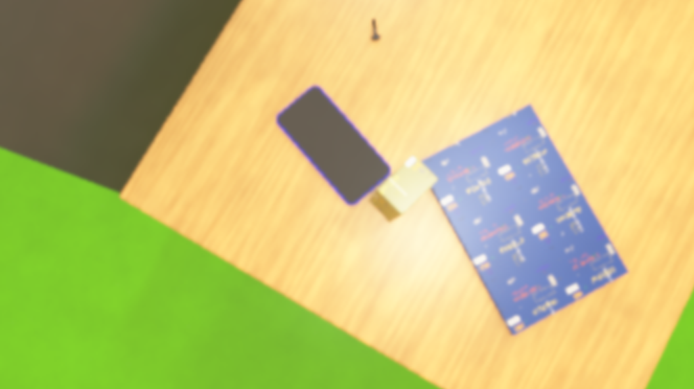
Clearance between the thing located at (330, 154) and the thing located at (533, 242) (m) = 0.03
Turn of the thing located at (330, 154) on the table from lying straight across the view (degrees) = 49
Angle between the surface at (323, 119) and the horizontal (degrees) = 0
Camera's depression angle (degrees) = 84
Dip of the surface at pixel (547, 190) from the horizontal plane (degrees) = 0
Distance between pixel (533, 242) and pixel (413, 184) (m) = 0.20
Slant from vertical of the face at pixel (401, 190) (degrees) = 90
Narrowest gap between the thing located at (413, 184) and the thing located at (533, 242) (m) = 0.01
